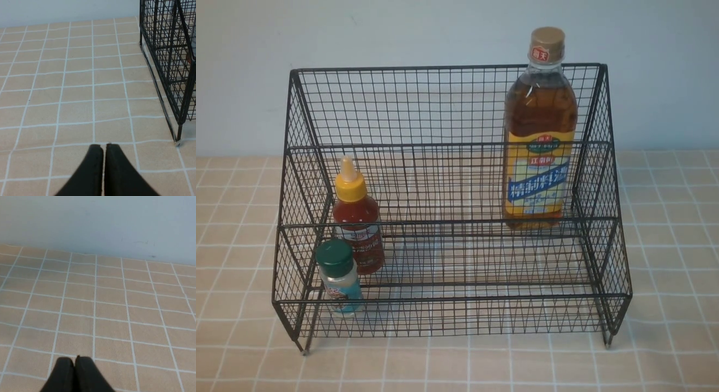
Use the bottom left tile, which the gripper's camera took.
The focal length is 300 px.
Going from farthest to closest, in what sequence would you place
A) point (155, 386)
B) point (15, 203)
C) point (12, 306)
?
point (15, 203), point (12, 306), point (155, 386)

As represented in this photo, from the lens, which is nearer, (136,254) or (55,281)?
(55,281)

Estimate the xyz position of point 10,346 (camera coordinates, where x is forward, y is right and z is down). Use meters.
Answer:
(0.333, -0.100, 0.060)

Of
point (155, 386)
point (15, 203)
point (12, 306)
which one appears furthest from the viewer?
point (15, 203)

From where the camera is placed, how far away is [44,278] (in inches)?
18.48

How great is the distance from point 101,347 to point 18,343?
98 millimetres

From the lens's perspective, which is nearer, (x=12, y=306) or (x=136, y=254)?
(x=12, y=306)

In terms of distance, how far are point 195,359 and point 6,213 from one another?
416 millimetres

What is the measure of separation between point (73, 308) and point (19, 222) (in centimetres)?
25.1

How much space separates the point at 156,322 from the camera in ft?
1.333

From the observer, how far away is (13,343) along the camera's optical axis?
33.7cm

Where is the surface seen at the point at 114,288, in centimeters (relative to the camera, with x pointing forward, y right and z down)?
(46.8, 2.6, -0.9)

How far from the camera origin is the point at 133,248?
1.983ft

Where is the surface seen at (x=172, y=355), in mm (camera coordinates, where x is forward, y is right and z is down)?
(357, 87, 72)

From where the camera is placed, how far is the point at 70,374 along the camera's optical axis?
0.320 ft

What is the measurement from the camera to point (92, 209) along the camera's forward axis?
21.99 inches

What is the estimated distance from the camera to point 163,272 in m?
0.527

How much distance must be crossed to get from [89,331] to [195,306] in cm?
17.1

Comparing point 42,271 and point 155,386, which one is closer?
point 155,386

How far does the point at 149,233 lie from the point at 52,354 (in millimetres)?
350

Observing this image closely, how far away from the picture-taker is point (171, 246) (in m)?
0.604

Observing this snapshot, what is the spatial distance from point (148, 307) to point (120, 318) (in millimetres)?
53

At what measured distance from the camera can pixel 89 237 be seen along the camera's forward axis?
588mm
